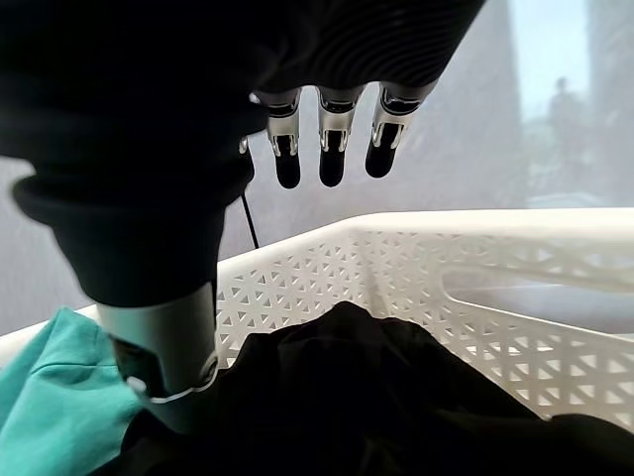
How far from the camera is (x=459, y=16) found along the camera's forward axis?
0.069 m

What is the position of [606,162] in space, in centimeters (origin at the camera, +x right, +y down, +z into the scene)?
(27.6, -8.1, 28.2)

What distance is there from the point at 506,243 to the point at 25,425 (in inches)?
10.90

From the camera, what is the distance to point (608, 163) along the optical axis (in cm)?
28.1

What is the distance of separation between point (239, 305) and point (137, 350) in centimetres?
15.5

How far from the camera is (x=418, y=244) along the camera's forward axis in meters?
0.245

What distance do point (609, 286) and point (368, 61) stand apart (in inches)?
7.34

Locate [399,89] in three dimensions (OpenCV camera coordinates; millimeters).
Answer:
(27, -45, 88)

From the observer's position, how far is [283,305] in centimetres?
23.2

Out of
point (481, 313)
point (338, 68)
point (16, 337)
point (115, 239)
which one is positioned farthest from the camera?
point (481, 313)

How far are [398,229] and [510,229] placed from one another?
7.6cm

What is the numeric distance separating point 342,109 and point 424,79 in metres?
0.069

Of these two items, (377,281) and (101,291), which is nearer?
(101,291)

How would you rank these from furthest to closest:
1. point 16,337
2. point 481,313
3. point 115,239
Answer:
point 481,313
point 16,337
point 115,239

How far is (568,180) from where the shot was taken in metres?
0.296

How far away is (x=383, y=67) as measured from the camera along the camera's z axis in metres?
0.077

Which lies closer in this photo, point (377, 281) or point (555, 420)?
point (555, 420)

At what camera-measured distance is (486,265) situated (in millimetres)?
217

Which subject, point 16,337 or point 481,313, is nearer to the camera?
point 16,337

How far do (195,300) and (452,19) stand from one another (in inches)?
3.25

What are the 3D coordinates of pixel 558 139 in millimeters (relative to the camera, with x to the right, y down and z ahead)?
(238, -104, 291)

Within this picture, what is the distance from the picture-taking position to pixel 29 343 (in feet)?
0.484

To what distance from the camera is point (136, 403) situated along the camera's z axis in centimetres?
15.2
